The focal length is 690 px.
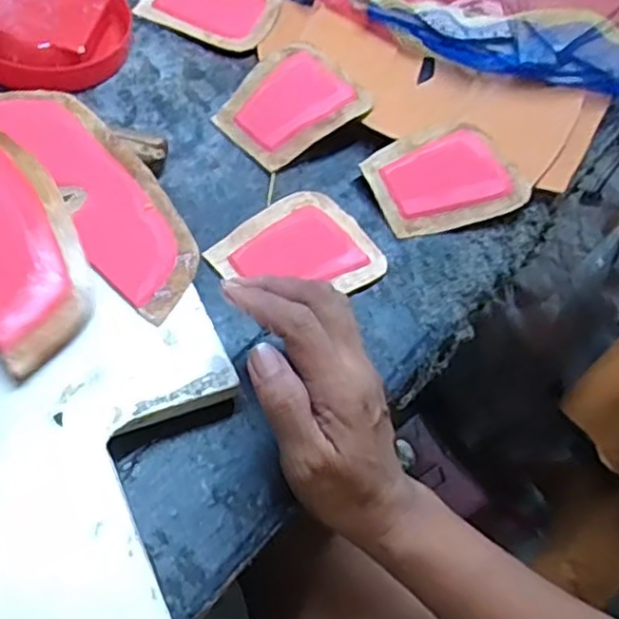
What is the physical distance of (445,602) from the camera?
0.34m

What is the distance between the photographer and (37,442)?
1.037ft

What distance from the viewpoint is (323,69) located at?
51.7 cm

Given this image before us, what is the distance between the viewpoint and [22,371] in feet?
1.07

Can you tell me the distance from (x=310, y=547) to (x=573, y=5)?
460 millimetres

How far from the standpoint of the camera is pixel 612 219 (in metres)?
1.14

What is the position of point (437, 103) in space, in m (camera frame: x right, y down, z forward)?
(0.092, -0.151, 0.546)

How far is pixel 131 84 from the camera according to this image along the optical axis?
50.6cm

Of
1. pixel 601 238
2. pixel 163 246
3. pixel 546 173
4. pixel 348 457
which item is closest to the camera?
pixel 348 457

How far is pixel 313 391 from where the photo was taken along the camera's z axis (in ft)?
1.05

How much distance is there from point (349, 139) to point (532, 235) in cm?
14.3

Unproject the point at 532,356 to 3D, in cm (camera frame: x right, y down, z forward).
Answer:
(35.7, 8.0, 118.0)

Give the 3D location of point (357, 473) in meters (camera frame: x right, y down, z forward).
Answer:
(0.022, 0.076, 0.320)

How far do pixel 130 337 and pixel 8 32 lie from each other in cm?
26.5

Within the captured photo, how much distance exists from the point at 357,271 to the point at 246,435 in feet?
0.44

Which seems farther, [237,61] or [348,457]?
[237,61]

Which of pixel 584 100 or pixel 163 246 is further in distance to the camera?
pixel 584 100

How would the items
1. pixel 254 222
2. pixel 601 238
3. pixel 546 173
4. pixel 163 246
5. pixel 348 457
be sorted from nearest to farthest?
pixel 348 457
pixel 163 246
pixel 254 222
pixel 546 173
pixel 601 238

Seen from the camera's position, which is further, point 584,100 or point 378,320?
point 584,100

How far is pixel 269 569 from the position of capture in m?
0.42

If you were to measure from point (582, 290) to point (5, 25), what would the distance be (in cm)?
98.4

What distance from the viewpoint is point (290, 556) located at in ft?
1.35

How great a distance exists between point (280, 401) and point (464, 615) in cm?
14.3
